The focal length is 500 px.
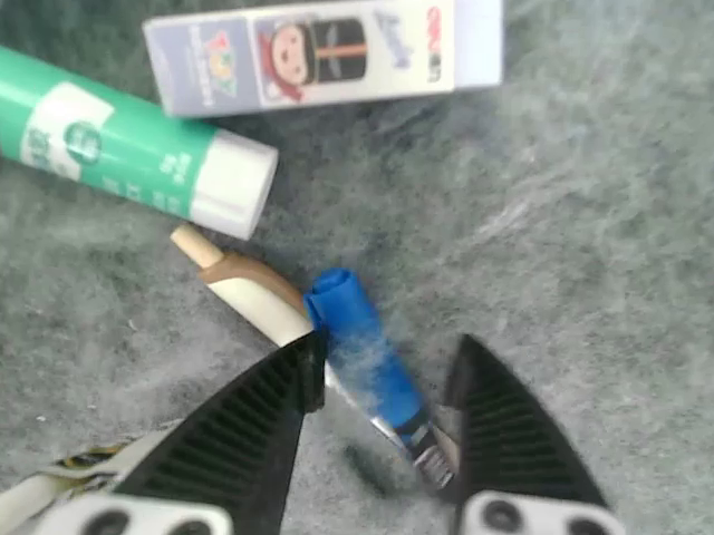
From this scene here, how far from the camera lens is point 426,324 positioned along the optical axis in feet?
0.429

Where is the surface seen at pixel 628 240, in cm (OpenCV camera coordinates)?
(6.2, -0.7, 11.9)

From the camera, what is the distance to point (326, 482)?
0.157 m

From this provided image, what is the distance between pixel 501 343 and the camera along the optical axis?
0.436ft

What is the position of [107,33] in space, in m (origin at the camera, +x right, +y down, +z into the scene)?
(-0.052, -0.047, 0.101)

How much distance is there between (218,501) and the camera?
0.264 ft

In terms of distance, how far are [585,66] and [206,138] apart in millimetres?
77

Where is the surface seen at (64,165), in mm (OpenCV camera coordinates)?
(-59, -20, 99)

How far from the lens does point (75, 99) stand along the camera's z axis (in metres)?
0.095

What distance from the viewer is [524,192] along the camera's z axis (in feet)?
0.375

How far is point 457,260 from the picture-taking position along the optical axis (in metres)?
0.122

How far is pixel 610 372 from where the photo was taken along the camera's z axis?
0.136 metres

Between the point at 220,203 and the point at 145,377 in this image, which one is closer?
the point at 220,203

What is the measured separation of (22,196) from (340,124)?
0.076 metres

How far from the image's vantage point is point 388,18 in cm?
8.7

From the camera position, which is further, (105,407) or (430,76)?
(105,407)

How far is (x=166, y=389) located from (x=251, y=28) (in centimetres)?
10.0

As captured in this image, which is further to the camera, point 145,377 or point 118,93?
point 145,377

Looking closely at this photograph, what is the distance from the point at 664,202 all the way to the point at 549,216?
2.6 centimetres

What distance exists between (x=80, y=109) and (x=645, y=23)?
0.110m
